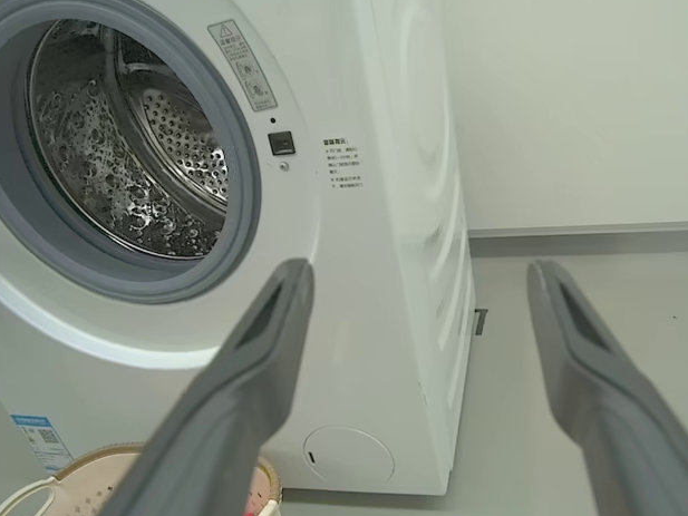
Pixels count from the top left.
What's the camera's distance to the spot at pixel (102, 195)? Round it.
0.69m

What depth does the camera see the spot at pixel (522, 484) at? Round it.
0.67m

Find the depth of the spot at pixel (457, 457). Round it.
0.73m

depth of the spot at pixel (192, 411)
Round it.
0.08m

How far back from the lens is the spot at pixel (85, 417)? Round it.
0.74m

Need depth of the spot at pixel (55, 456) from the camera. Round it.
0.80m

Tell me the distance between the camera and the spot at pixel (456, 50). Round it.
1.01m

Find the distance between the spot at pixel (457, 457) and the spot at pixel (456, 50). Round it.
0.72m

